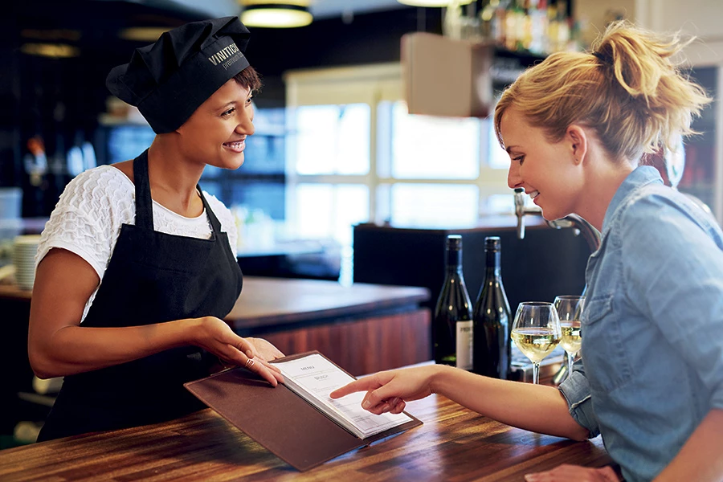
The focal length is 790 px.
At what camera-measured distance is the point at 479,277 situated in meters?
3.07

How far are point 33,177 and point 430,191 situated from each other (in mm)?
3571

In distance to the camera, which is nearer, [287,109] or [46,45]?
[46,45]

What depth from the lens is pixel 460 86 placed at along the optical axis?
4324 mm

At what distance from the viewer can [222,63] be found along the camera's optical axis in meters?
1.74

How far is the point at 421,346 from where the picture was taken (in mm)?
3486

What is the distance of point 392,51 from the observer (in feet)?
25.1

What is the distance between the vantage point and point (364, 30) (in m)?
7.89

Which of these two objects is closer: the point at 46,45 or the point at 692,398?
the point at 692,398

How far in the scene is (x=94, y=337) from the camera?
156 cm

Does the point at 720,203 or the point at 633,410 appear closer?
the point at 633,410

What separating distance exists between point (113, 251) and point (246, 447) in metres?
0.54

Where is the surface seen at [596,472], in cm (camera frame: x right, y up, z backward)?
(37, -37, -124)

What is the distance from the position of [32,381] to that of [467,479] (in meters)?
2.62

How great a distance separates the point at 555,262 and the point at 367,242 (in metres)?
0.80

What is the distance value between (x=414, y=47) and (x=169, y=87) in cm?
260

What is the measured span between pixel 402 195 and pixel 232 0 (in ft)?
8.73

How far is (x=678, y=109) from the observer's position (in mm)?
1360

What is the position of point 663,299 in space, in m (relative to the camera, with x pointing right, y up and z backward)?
(0.41, -0.08, -1.08)

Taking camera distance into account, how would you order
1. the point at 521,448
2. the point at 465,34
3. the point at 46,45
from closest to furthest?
the point at 521,448
the point at 465,34
the point at 46,45

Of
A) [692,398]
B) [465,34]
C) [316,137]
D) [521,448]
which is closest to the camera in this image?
[692,398]

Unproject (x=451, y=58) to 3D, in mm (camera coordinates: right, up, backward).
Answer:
(487, 993, -4289)

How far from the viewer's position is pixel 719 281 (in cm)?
105
